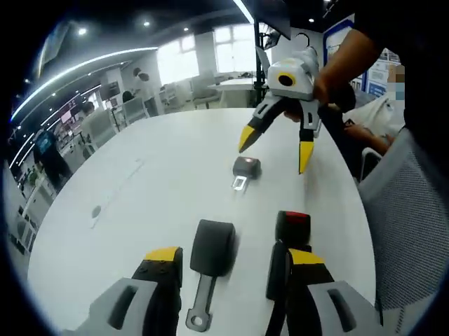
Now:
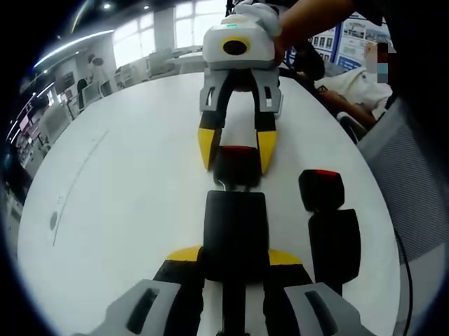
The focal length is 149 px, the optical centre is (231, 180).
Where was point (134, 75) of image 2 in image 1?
[178, 95]
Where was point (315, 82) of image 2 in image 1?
[343, 115]
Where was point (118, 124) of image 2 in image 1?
[161, 150]
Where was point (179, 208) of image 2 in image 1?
[194, 221]
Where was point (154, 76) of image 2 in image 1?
[197, 99]
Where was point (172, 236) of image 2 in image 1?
[185, 236]
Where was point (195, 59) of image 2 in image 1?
[236, 87]
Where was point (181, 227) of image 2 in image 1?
[192, 232]
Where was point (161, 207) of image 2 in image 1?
[183, 218]
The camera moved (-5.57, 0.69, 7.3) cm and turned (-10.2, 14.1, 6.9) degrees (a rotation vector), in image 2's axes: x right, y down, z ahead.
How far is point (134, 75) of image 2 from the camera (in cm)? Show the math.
Match in image 1: (178, 95)
Lens distortion: too large to triangulate
Depth by eye ≈ 261.8 cm
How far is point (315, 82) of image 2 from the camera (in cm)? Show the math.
Match in image 1: (343, 115)
Lens distortion: too large to triangulate
Depth by eye ≈ 79.2 cm
